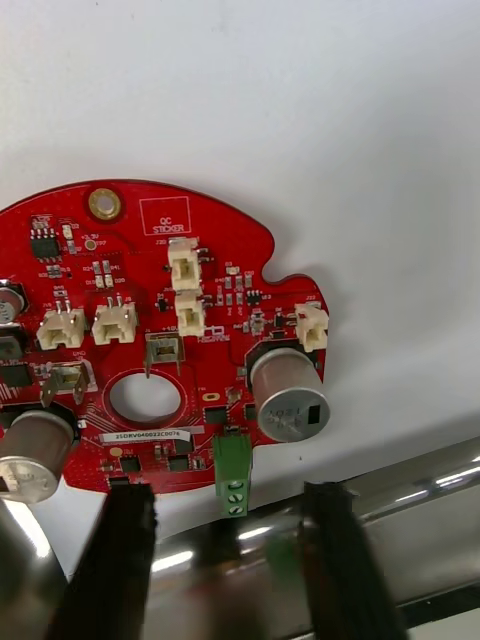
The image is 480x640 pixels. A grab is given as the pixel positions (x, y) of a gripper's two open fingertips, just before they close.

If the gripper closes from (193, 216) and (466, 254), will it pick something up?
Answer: No

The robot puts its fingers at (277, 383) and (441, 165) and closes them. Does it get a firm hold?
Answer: No

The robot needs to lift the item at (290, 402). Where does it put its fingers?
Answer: [[226, 445], [365, 268]]

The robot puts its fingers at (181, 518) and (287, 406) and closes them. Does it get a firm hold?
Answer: No

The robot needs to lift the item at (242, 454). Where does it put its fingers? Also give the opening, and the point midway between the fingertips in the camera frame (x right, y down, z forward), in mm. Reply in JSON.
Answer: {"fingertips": [[171, 466], [284, 463]], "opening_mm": 31, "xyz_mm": [0, 43, 108]}

